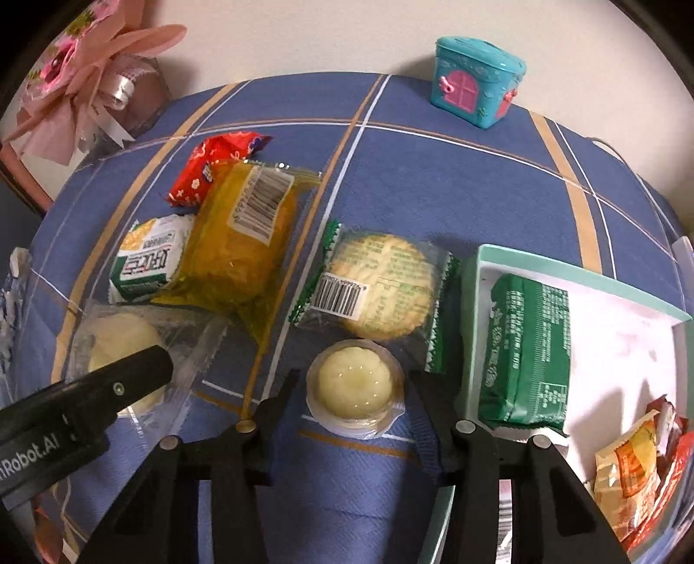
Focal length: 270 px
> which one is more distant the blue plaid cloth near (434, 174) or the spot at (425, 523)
the blue plaid cloth near (434, 174)
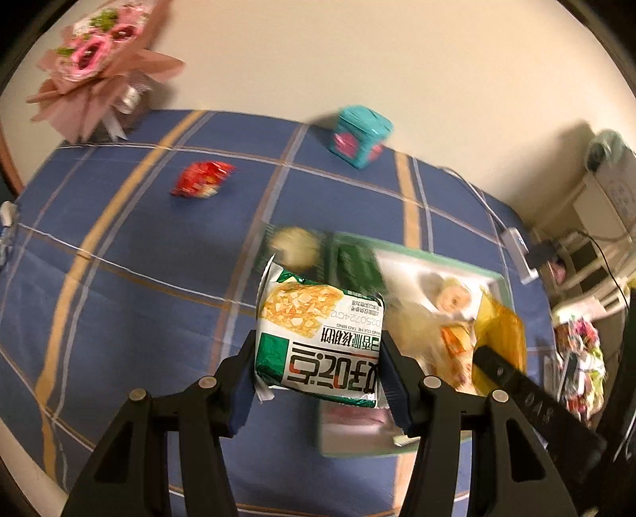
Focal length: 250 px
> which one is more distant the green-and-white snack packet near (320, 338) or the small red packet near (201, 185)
the small red packet
